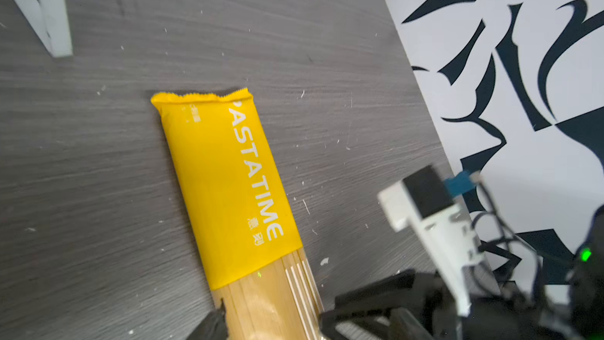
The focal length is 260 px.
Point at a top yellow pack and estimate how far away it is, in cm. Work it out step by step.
Location: (238, 209)
Edge pixels: (201, 94), (257, 269)
Apparent size = √((257 - 201)² + (269 - 94)²) = 184 px
Real size ≈ 14.2 cm
Depth = focal length × real size / apparent size = 260 × 14.2 / 184 = 20.1 cm
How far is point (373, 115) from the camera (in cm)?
40.2
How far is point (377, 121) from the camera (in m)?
0.404
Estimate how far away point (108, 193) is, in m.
0.182
